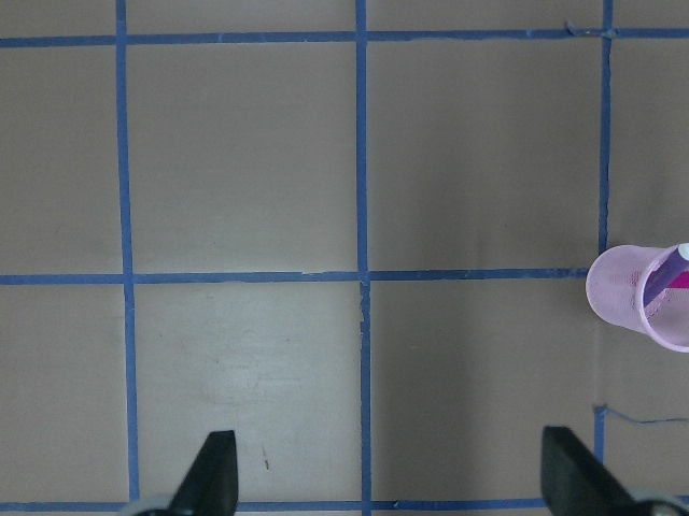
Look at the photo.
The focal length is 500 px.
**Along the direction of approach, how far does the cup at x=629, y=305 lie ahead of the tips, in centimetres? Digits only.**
27.1

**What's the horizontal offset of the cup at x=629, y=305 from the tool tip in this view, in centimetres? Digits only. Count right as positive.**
+22.8

